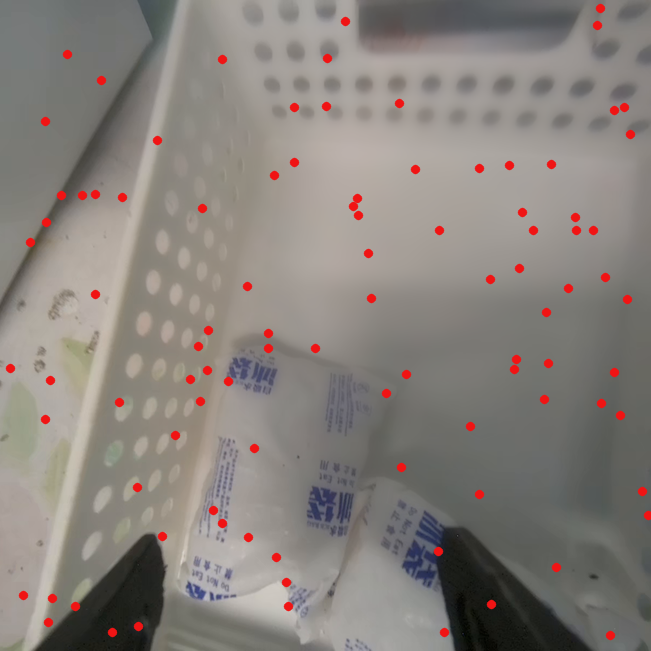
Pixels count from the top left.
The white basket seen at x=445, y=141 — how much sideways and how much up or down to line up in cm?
7.8 centimetres right, 8.8 centimetres up
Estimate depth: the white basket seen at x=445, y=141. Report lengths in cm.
19.4 centimetres
